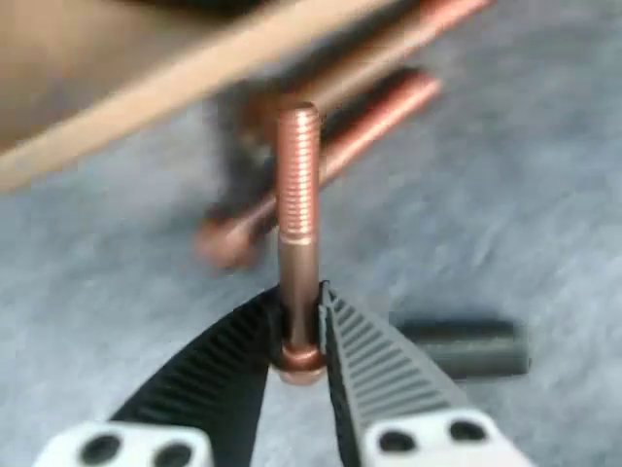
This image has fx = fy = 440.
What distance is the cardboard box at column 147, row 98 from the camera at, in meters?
Looks like 0.068 meters.

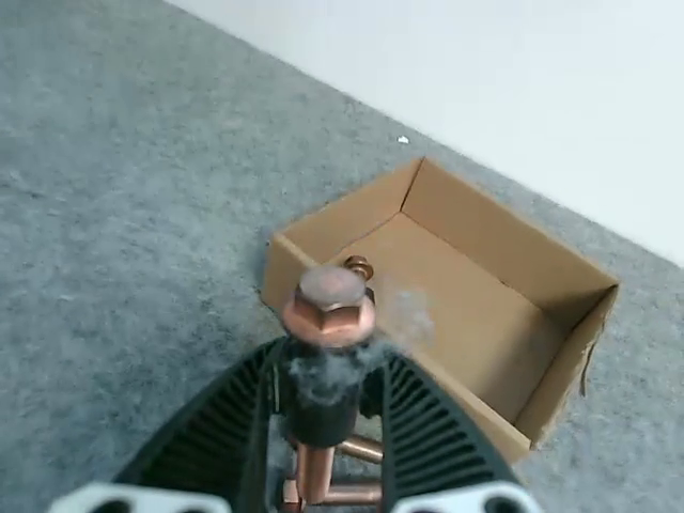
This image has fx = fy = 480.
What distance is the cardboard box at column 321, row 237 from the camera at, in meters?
Looks like 0.286 meters.

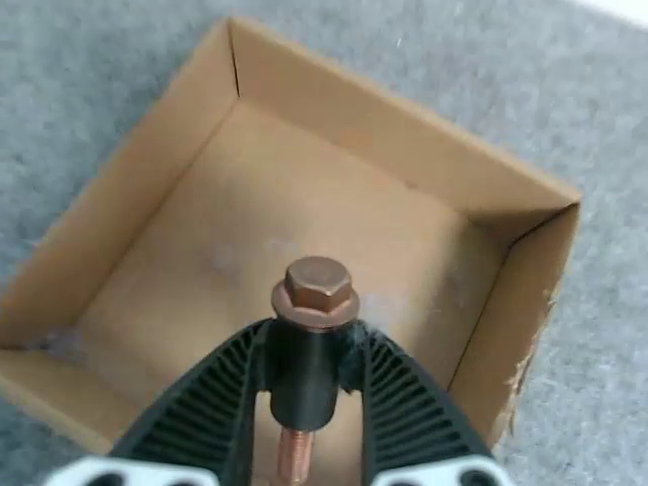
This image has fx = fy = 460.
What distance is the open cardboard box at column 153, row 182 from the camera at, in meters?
Looks like 0.181 meters.

